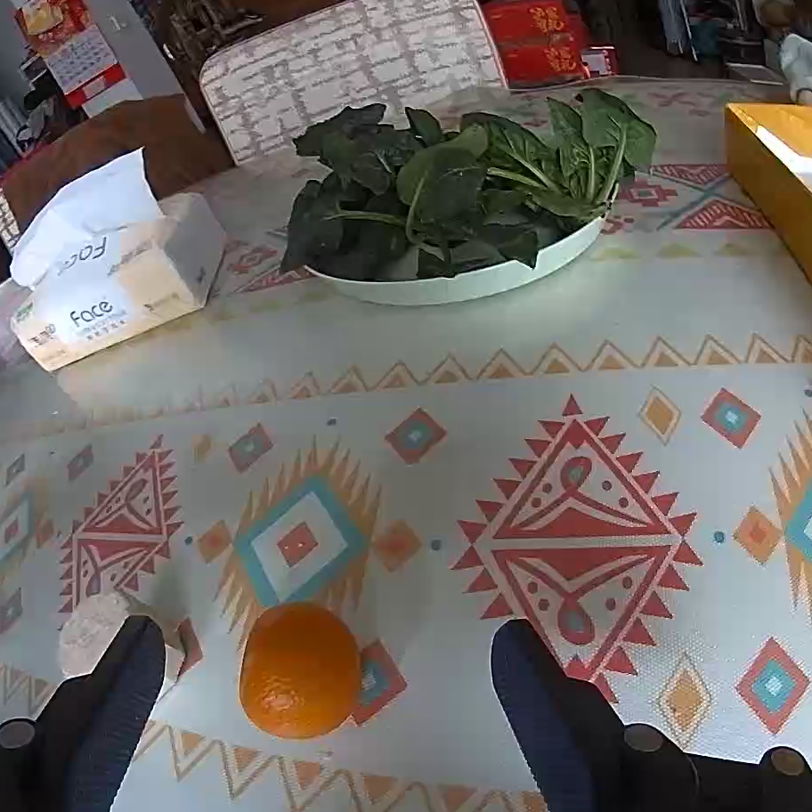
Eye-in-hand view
- Which appears later when sweeping across the photo from right to left, the pale beige puffed cake or the orange located at x=300, y=670?
- The pale beige puffed cake
- After swapping the positions of the orange located at x=300, y=670 and the pale beige puffed cake in an editor, which side of the orange located at x=300, y=670 is the pale beige puffed cake on, right or left?
- Right
